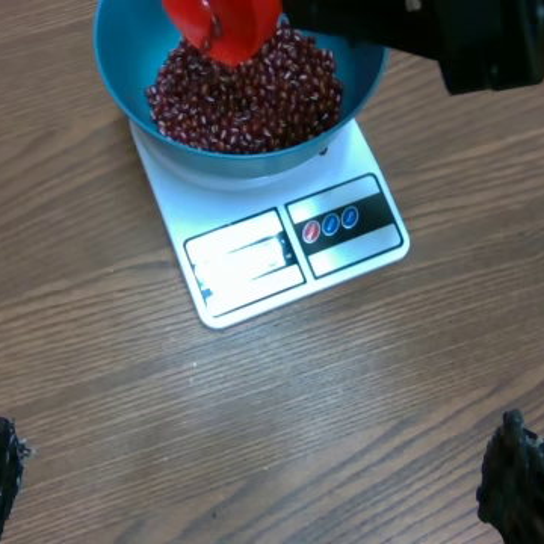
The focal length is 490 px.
Moving straight along its axis, the tool tip reaches the level of the white scale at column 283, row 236 after 0.24 metres.
Moving straight along its axis, the tool tip reaches the level of the blue bowl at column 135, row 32 after 0.27 metres.
For alignment with the blue bowl, the direction of travel is left.
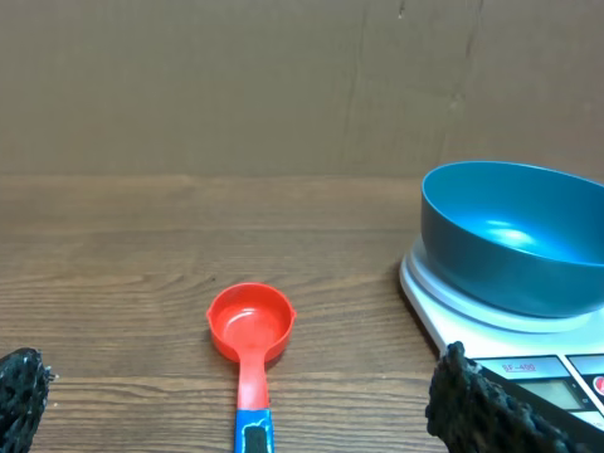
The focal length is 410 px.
Moving straight along its axis, the tool tip reaches the level of the white scale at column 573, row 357 after 0.15 metres.
Moving straight along its axis, the tool tip reaches the level of the bowl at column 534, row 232 after 0.27 metres.
For alignment with the white scale, the direction of travel is right.
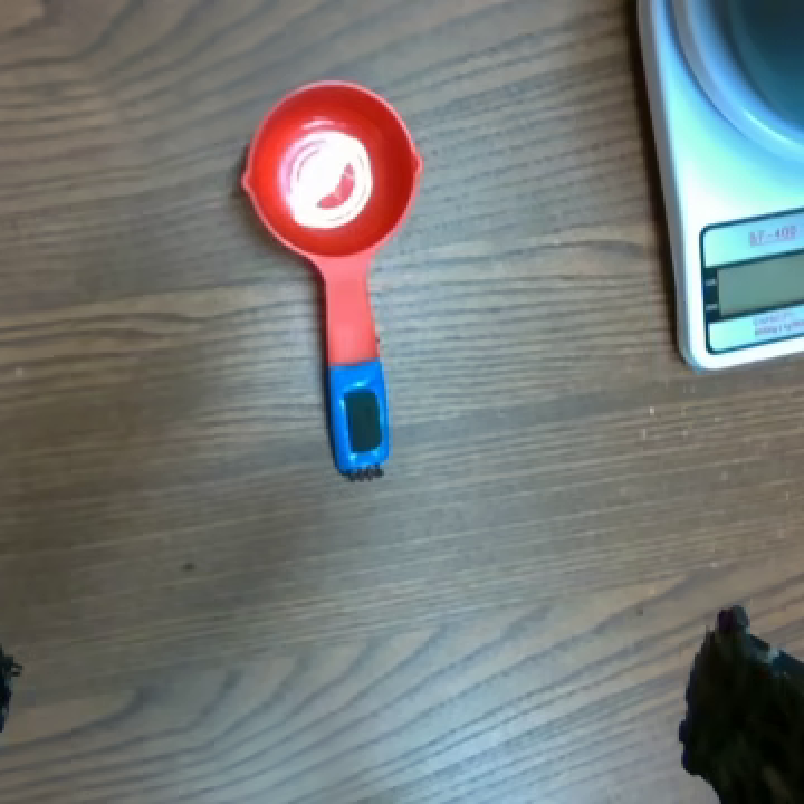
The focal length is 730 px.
Moving straight along its axis, the tool tip reaches the level of the scoop after 0.22 metres.
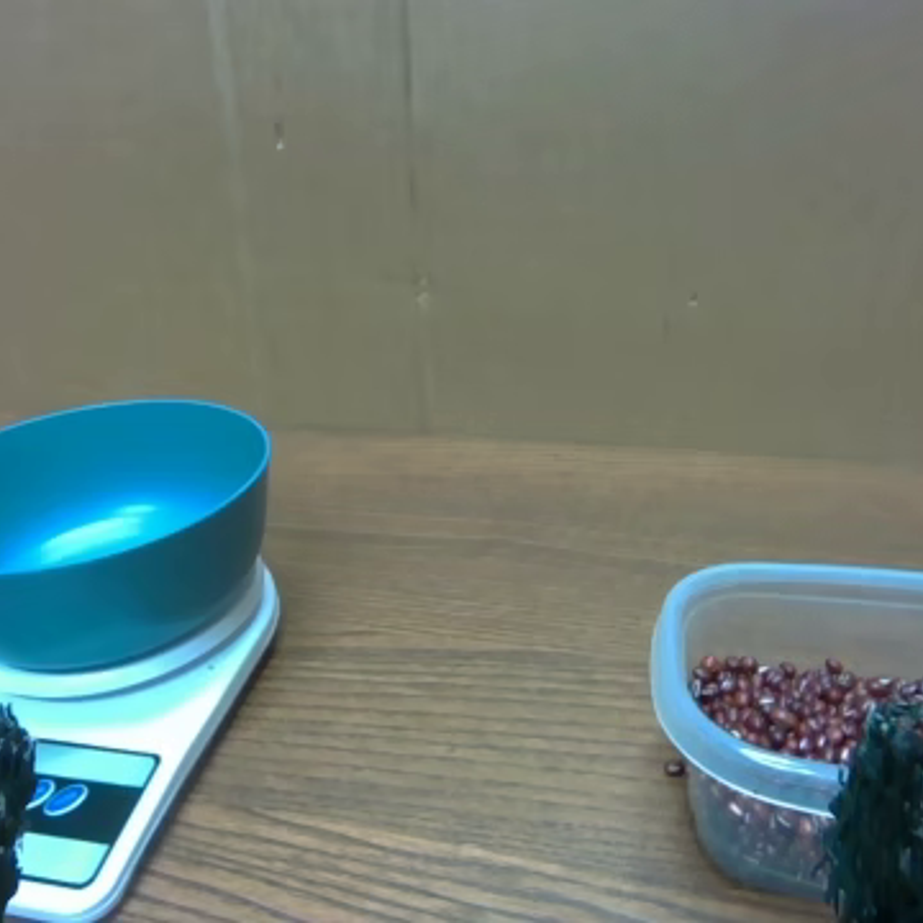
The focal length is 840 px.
Moving straight along its axis, the tool tip reaches the level of the blue bowl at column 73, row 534 after 0.31 metres.
